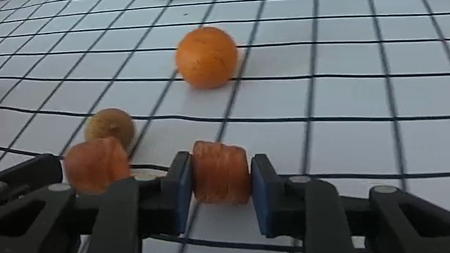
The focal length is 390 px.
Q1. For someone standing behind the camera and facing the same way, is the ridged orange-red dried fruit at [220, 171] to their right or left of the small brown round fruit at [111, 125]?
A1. right

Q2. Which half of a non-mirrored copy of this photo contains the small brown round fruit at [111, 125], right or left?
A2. left

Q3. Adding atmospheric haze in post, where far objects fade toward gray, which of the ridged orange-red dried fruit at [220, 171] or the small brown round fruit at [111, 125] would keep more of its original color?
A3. the ridged orange-red dried fruit

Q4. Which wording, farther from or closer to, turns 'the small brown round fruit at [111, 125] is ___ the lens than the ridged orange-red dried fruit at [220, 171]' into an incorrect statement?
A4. closer to

